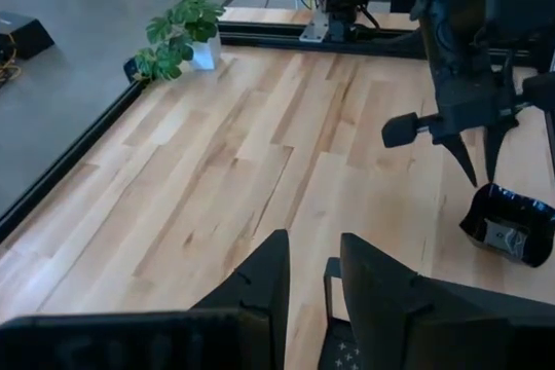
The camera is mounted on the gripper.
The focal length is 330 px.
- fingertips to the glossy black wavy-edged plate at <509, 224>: 15.3 inches.
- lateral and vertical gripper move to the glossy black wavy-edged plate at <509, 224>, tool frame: Right by 10.1 inches, then down by 4.8 inches.
